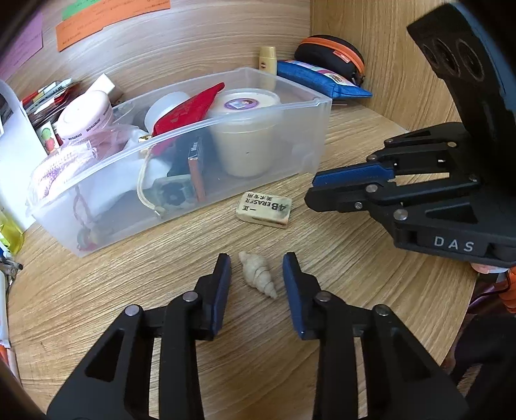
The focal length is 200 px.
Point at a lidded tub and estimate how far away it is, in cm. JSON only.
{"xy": [244, 129], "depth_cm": 12.3}
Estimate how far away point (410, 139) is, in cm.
10.9
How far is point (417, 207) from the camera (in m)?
0.07
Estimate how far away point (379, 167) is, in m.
0.11
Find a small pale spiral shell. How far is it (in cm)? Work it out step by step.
Pixel: (258, 274)
Endpoints: (244, 279), (270, 271)
Size in the image = sqrt((270 - 244)**2 + (279 - 271)**2) = 27 px
Real size ~ 1.7 cm
Distance = focal length * real size / size in the image = 200 * 1.7 / 27 = 12.6 cm
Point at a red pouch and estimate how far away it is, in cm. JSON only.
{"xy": [190, 109], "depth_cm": 13.2}
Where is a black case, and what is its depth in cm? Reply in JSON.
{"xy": [330, 54], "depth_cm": 26.8}
